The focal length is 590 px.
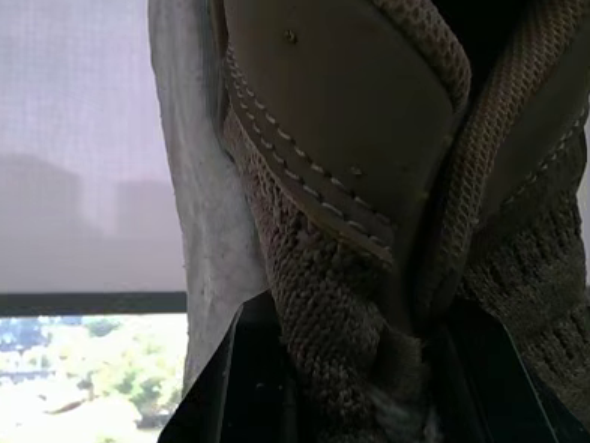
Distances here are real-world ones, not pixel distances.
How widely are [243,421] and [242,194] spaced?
0.041 m

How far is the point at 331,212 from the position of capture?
0.068 metres

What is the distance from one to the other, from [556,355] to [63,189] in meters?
0.821

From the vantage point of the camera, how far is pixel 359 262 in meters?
0.069

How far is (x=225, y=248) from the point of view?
100 mm

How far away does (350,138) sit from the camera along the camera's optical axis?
6.5 centimetres

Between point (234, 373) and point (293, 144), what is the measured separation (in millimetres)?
27

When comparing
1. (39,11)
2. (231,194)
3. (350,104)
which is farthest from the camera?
(39,11)

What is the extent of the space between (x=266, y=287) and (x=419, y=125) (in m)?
0.037

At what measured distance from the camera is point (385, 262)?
0.069 metres

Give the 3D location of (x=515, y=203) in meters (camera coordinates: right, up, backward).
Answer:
(0.032, 0.003, -0.085)

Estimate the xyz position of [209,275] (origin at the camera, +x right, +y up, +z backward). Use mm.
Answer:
(-15, -10, -105)

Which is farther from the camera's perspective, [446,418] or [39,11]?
[39,11]

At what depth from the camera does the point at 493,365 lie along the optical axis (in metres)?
0.070

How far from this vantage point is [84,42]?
0.833 m

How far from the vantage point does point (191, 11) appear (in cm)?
10.7

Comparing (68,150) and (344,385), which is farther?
(68,150)

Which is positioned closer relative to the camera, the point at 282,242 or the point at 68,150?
the point at 282,242

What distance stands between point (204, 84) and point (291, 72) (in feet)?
0.140

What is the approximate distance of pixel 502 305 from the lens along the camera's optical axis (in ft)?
0.300

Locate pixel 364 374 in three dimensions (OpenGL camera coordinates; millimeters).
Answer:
(9, -19, -71)

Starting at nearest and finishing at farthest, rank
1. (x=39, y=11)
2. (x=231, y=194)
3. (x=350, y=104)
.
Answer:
(x=350, y=104) < (x=231, y=194) < (x=39, y=11)

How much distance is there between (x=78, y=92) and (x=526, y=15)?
842mm
